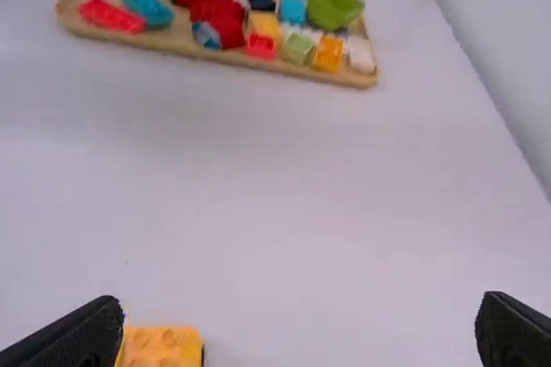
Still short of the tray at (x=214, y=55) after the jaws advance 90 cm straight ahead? no
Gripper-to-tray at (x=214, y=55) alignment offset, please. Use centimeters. left 9.9, then up 1.4
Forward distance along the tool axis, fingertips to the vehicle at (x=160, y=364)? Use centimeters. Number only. 7.2
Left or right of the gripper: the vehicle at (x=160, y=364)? left
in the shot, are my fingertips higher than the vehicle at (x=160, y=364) yes
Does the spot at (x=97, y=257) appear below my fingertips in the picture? no
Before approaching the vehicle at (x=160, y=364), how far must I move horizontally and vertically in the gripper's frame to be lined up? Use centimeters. left 8.0, then down 11.4
